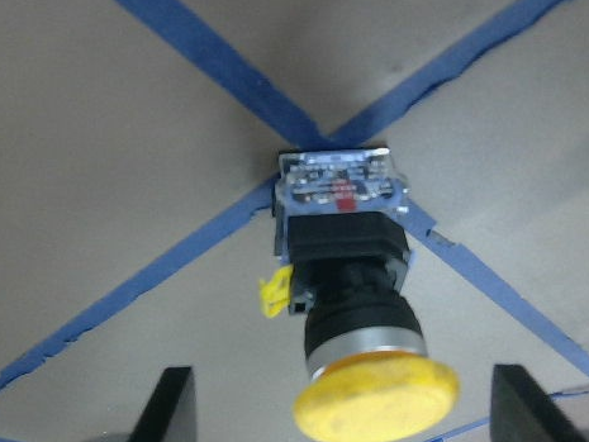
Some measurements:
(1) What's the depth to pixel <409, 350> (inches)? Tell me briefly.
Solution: Close to 5.0 inches.
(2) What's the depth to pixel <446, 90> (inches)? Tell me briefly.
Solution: Close to 6.3 inches.
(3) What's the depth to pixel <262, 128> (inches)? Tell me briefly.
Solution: Close to 6.4 inches.
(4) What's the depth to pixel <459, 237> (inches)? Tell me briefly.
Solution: Close to 8.3 inches.
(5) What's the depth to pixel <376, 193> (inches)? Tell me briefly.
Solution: Close to 6.3 inches.
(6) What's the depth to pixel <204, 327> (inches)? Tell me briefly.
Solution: Close to 9.4 inches.
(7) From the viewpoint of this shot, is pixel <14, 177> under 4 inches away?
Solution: no
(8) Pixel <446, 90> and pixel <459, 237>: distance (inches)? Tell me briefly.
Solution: About 2.7 inches.
